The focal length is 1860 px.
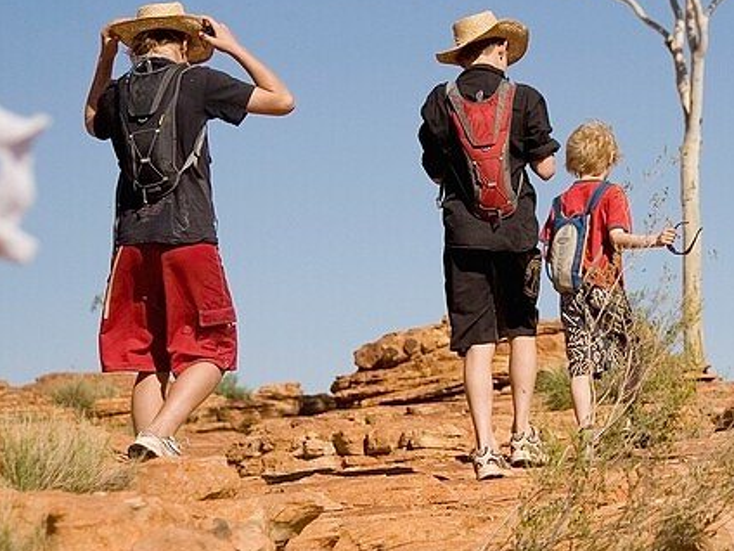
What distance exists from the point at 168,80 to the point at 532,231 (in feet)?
6.43

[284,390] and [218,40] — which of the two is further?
[284,390]

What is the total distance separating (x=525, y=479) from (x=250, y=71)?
2320 millimetres

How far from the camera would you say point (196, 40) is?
29.9 ft

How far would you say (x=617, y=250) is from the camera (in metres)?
9.77

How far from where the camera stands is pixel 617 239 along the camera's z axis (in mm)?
9684

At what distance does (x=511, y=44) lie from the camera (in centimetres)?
976

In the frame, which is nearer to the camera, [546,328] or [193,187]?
[193,187]

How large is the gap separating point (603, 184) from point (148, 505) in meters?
4.72

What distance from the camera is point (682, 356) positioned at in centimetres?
750

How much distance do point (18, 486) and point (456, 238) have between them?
2493 mm

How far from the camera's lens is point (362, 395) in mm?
19151

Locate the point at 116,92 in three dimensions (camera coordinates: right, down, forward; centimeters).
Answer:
(-119, -87, 897)

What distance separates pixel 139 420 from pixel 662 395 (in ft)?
9.93

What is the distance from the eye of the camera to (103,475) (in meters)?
8.01

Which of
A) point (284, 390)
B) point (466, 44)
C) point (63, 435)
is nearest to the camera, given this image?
point (63, 435)

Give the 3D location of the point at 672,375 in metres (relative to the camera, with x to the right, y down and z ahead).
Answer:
(1.20, 0.39, 7.29)

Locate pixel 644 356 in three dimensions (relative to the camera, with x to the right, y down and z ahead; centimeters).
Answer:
(114, 33, 762)

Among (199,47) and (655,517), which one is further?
(199,47)

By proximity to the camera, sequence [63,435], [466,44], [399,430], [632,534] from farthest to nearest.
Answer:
[399,430]
[466,44]
[63,435]
[632,534]

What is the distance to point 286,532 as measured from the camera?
6866mm

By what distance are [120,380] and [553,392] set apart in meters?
7.56

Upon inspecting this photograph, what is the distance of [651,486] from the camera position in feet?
20.9
